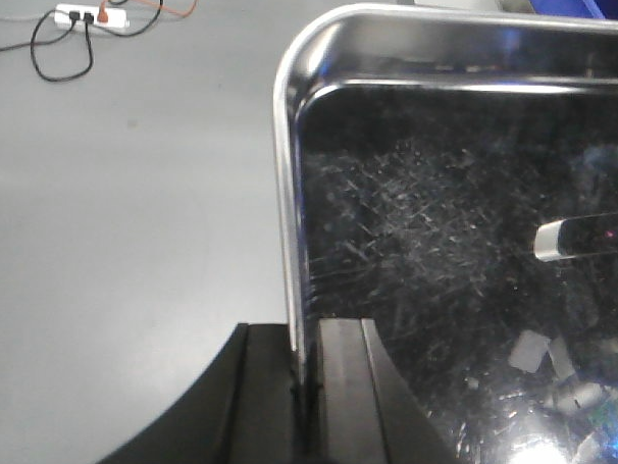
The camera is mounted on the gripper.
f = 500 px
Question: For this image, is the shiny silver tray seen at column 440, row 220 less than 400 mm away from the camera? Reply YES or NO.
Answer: YES

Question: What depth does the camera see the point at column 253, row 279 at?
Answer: 1410 mm

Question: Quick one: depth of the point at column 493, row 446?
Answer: 180 mm

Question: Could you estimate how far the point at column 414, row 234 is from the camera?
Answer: 186 mm

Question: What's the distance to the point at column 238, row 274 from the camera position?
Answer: 1348 mm

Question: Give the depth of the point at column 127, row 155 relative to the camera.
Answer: 1320 mm

